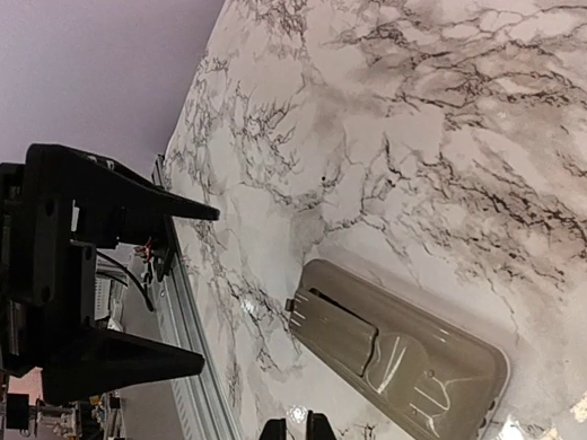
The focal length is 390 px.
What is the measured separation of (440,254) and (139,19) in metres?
0.653

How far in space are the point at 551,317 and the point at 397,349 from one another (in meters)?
0.063

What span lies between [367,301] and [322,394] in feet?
0.257

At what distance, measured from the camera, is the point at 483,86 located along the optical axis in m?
0.158

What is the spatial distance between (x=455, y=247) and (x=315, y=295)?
3.00 inches

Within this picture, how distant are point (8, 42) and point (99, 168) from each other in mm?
634

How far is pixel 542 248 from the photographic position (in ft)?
0.409

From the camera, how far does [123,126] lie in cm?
68.3

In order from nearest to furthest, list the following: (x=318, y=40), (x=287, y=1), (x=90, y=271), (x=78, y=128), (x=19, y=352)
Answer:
(x=19, y=352) < (x=90, y=271) < (x=318, y=40) < (x=287, y=1) < (x=78, y=128)

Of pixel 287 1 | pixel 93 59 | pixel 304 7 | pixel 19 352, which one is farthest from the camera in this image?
pixel 93 59

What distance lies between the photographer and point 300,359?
237mm

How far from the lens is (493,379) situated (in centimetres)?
11.5

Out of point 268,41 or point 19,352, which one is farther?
point 268,41

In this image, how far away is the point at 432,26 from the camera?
189 mm

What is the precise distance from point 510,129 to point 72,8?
69.7 centimetres

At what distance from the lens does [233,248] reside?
13.91 inches

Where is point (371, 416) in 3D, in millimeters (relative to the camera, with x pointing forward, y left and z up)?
(177, -40, -99)

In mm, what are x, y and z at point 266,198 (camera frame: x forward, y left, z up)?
(316, 22, 18)

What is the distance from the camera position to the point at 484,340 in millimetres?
137

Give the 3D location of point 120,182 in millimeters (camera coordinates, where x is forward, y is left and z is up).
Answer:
(150, 72, 16)

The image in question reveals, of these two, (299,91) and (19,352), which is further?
(299,91)

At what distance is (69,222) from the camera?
17.3 cm

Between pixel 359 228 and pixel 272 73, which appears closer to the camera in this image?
pixel 359 228
